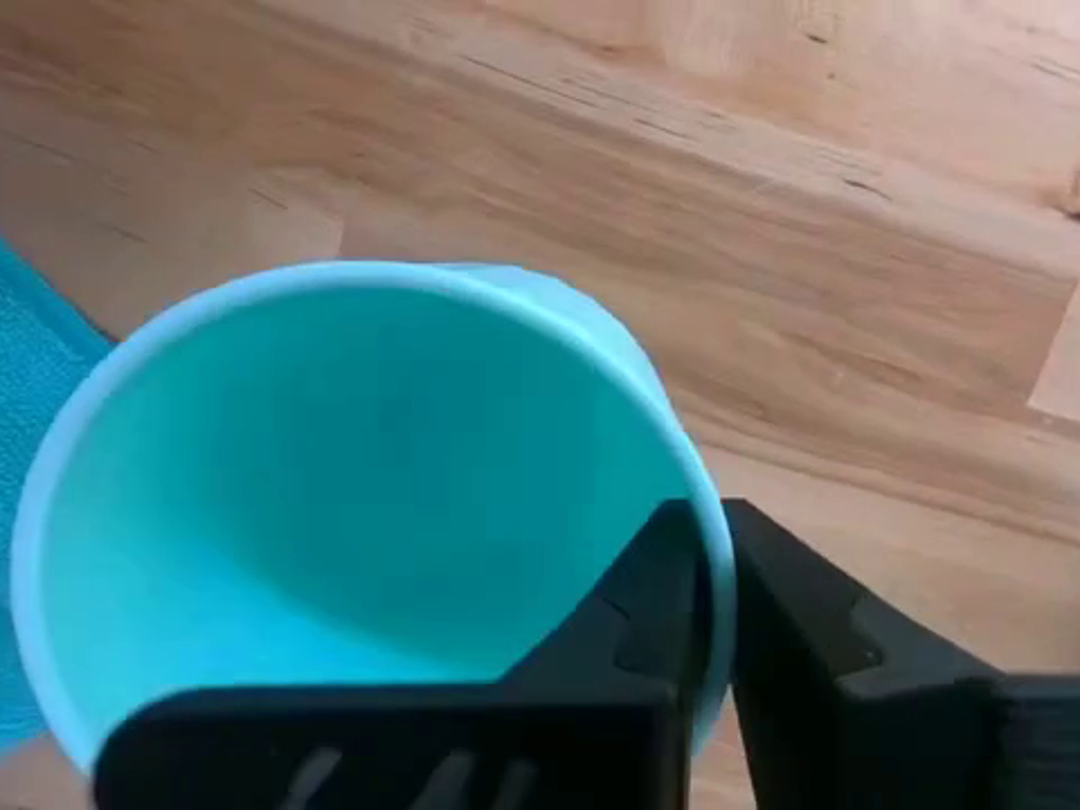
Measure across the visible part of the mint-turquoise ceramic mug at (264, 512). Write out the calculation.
Actual span: about 8.2 cm
Endpoints: (17, 523), (716, 493)
Span in pixels = sqrt((716 - 17)^2 + (523 - 493)^2) = 700 px
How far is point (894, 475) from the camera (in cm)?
19.5
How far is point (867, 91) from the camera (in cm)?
17.3
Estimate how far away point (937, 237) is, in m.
0.18
